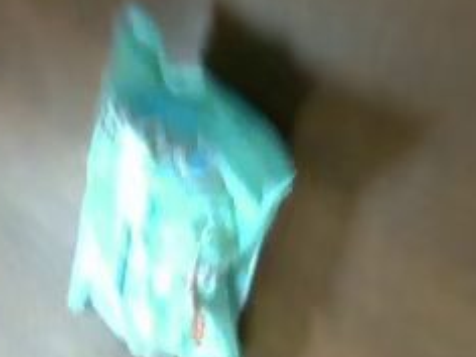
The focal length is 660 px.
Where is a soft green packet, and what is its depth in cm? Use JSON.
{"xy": [190, 176], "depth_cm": 19.4}
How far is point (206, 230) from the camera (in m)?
0.20
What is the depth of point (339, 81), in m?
0.20
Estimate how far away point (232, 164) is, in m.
0.19
